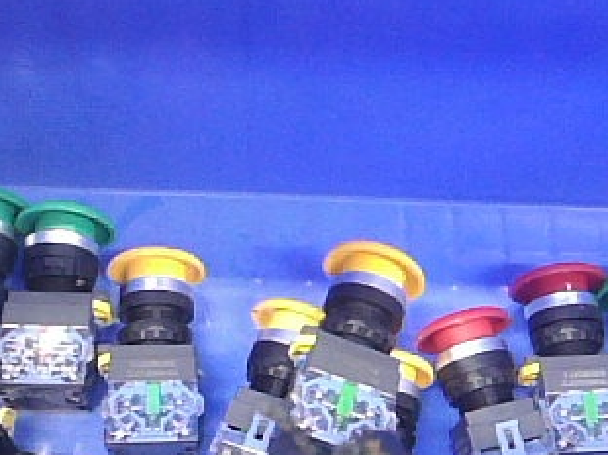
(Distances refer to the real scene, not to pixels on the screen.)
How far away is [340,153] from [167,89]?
0.077 meters

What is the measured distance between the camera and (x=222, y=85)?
0.366 meters

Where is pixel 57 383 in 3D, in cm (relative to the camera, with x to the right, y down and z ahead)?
(-8.8, 5.6, 34.8)

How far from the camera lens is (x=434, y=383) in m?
0.379

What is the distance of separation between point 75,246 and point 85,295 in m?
0.021

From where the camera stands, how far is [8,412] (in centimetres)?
34.7

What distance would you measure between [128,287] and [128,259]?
1.1 centimetres

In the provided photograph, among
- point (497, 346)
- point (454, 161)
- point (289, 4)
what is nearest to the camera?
point (289, 4)

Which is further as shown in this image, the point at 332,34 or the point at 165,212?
the point at 165,212

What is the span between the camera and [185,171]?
16.20 inches

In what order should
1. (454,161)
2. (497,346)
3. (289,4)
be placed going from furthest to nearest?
(454,161) → (497,346) → (289,4)

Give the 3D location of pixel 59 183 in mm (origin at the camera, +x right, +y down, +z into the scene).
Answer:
(-104, -19, 417)

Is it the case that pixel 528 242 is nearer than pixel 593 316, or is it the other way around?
pixel 593 316

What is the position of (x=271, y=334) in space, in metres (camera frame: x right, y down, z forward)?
(-0.012, 0.040, 0.359)

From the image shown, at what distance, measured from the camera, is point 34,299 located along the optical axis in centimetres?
36.4

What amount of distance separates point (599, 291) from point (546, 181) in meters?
0.057

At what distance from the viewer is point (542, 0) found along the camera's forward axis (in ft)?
1.085

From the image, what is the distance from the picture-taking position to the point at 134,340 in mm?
360

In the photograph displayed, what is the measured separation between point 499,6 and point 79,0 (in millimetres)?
142

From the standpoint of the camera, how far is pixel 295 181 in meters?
0.417

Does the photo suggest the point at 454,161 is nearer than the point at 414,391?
No

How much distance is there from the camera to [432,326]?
0.364 metres

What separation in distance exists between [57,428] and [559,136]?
22.7 cm
